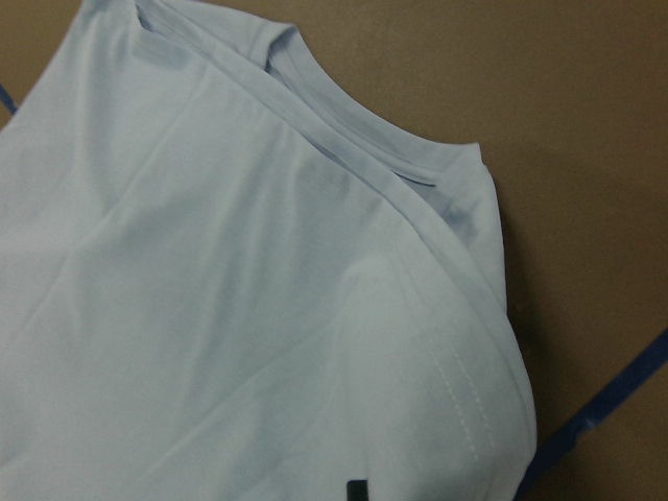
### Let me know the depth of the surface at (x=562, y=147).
9.9in.

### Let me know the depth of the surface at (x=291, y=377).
11.2in.

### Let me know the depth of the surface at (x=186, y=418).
12.0in.

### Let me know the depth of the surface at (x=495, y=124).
10.5in.

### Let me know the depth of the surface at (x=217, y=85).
13.5in.

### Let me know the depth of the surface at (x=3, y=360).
14.7in.

